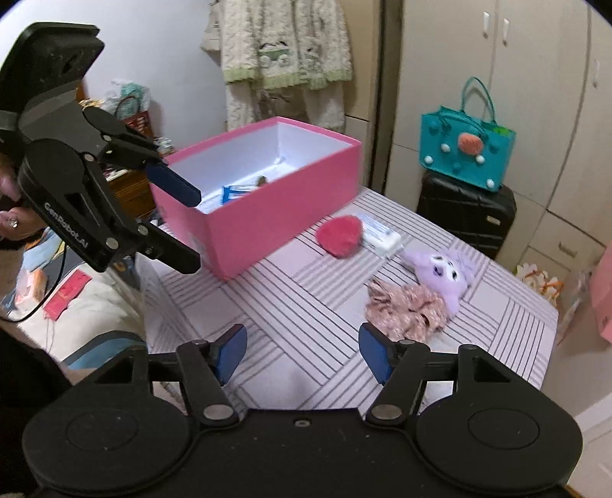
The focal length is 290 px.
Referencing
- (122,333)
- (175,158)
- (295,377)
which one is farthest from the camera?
(122,333)

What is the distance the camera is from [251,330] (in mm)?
305

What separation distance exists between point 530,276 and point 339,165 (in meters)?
1.041

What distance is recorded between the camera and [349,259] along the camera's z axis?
0.380 m

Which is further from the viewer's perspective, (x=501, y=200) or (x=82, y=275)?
(x=501, y=200)

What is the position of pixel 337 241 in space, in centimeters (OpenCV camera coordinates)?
(4.7, -3.0, 36.7)

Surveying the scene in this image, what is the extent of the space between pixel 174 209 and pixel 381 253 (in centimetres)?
28.0

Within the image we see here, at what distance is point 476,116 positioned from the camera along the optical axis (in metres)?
0.760

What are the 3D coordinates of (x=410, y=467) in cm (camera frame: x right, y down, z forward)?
(2.1, 3.8, 4.1)

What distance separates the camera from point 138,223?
13.8 cm

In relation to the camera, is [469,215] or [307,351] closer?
[307,351]

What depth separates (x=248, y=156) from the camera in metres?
0.509

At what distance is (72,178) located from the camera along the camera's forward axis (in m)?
0.109

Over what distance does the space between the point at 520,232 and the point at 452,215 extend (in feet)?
1.218

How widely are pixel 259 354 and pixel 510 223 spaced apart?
2.839 feet

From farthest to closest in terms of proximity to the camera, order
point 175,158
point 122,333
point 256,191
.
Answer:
point 122,333, point 175,158, point 256,191

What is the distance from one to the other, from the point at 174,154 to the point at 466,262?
18.42 inches

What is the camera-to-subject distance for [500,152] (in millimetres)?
646

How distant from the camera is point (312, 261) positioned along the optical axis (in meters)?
0.378

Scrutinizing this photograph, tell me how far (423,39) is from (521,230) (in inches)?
31.95

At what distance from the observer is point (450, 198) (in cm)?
81.3

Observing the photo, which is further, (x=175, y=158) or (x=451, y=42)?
(x=451, y=42)

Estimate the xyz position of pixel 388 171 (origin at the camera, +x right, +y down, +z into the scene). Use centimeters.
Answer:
(37.5, -40.7, 115.2)
